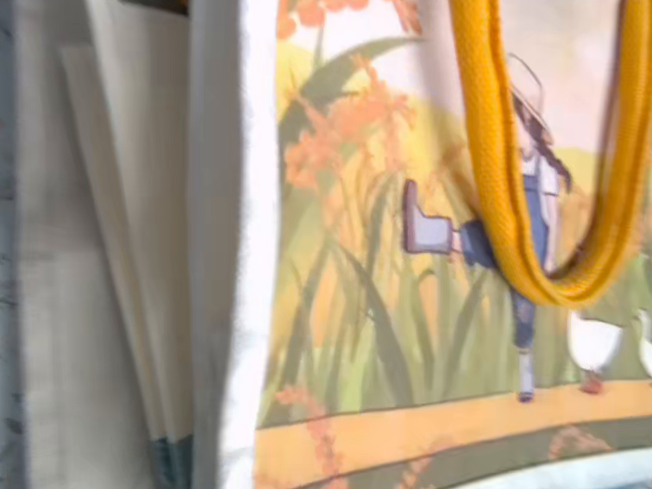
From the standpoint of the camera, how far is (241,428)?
0.159 m

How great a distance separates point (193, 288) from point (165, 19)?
8.6 cm

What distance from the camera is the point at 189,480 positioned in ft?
0.627

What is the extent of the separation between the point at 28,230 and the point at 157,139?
0.213 feet

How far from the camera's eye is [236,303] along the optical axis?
0.521 feet

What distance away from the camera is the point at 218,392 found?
0.160 meters

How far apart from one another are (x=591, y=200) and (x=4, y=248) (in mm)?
266

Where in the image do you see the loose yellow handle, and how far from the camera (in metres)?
(479,86), 0.224 metres

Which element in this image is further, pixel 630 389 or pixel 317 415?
pixel 630 389

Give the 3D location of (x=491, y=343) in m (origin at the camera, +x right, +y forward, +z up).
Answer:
(0.064, 0.242, -0.037)

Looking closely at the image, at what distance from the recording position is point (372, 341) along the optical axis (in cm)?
20.1

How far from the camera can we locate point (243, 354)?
15.9 cm

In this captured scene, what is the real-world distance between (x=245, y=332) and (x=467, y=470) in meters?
0.113

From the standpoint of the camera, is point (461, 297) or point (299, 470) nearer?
point (299, 470)

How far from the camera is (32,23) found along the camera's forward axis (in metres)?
0.217

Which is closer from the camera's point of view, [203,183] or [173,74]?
[203,183]

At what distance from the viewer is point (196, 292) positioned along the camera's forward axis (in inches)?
6.69

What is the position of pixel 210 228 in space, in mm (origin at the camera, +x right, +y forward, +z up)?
(-35, 167, 4)
